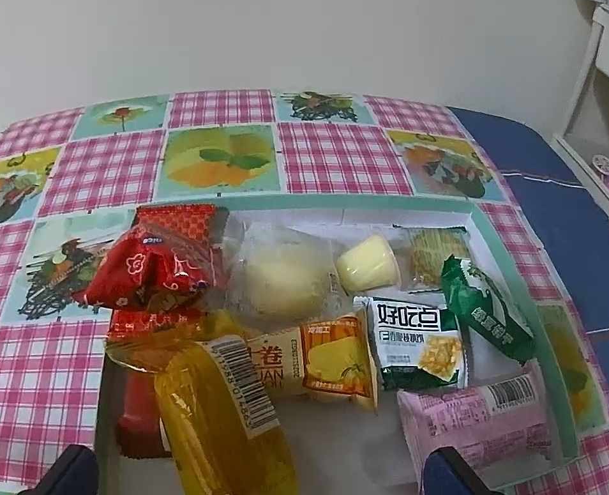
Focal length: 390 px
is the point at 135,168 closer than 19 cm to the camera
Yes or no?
no

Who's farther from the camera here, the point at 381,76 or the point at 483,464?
the point at 381,76

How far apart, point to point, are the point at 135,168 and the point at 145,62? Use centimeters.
17.8 cm

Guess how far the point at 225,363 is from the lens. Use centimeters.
16.5 cm

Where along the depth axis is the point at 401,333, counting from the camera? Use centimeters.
23.2 cm

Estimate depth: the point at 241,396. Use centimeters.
15.9 cm

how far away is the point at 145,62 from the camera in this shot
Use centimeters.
43.6 cm

